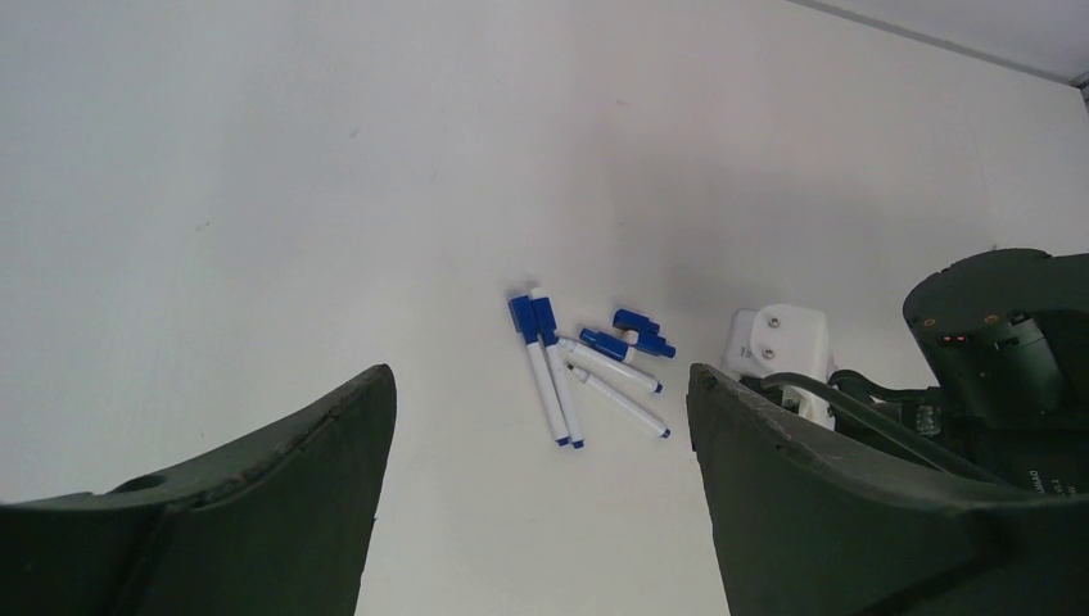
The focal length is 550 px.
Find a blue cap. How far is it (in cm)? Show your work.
Location: (523, 317)
Endpoints: (518, 297), (531, 342)
Span in the image = √((531 - 518)² + (342 - 297)²) = 47 px
Real span ≈ 3.2 cm
Distance = focal length × real span / span in the image = 550 × 3.2 / 47 = 37.4 cm
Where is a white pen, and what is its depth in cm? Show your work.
Location: (637, 411)
Endpoints: (571, 366), (669, 434)
Span in the image = √((669 - 571)² + (434 - 366)²) = 119 px
Real span ≈ 8.5 cm
Distance = focal length × real span / span in the image = 550 × 8.5 / 119 = 39.3 cm
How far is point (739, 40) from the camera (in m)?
0.54
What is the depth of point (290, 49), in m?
0.39
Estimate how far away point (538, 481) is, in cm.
35.8
